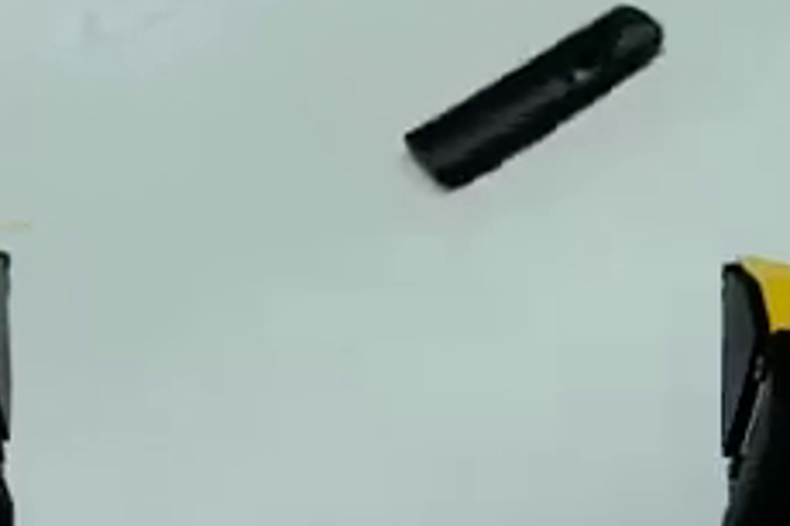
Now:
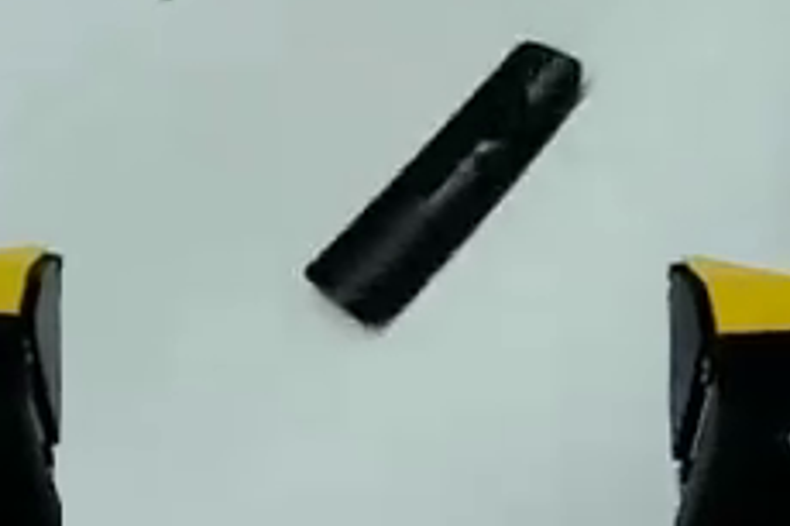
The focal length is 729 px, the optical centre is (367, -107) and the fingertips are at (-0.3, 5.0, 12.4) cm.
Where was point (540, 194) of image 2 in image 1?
[612, 118]
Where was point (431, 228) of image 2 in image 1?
[518, 124]
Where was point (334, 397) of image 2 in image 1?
[406, 239]
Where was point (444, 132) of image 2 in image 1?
[544, 56]
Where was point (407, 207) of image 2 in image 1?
[501, 104]
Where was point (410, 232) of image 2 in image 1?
[500, 123]
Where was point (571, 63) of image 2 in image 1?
[656, 29]
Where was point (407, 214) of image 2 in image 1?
[499, 110]
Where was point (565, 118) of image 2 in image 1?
[643, 67]
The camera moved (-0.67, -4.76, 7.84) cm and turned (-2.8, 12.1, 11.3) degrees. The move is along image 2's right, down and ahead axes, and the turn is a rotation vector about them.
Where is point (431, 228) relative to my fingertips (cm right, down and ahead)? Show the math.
Match in image 1: (518, 124)
Lens distortion: too large to triangulate
Depth by eye ~ 26.8 cm
Right of the camera ~ 2.5 cm
Down from the camera ~ 13.3 cm
Offset = (right, down, depth) - fingertips = (2.5, 13.3, 26.8) - (-0.3, 5.0, 12.4) = (2.8, 8.3, 14.4) cm
Between the fingers? no
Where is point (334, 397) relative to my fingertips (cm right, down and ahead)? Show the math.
Match in image 1: (406, 239)
Lens distortion: too large to triangulate
Depth by eye ~ 22.2 cm
Right of the camera ~ -1.2 cm
Down from the camera ~ 18.5 cm
Offset = (right, down, depth) - fingertips = (-1.2, 18.5, 22.2) - (-0.3, 5.0, 12.4) = (-0.9, 13.5, 9.8) cm
Between the fingers? no
